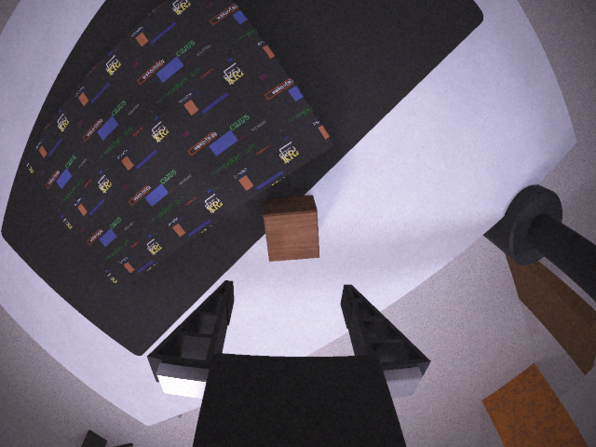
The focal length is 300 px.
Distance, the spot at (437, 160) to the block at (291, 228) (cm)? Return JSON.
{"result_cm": 14.3}
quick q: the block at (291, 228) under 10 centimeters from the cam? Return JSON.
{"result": false}
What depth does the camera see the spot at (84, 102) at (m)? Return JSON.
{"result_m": 0.184}
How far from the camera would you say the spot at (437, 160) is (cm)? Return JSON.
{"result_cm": 24.0}
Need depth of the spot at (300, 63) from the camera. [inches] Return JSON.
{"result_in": 8.1}
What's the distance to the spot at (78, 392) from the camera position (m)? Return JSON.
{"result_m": 1.753}
